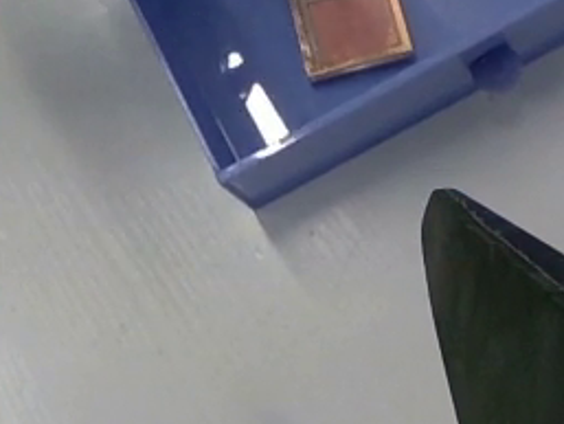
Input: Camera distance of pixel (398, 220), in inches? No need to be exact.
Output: 14 inches or so.
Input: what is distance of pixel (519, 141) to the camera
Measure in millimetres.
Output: Roughly 363 millimetres from the viewpoint.
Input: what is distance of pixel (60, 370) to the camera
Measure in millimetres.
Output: The depth is 376 millimetres.
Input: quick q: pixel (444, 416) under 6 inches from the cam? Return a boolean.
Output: false
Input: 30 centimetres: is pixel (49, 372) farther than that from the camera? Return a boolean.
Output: true
